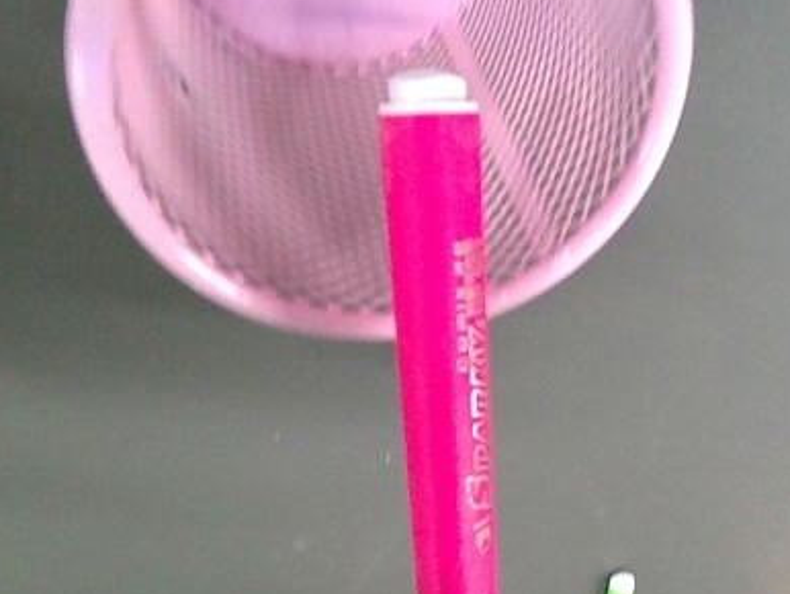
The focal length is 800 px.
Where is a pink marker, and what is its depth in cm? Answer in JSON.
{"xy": [430, 117], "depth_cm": 10.8}
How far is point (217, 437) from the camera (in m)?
0.30
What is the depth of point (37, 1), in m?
0.17
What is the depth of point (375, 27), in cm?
19.0
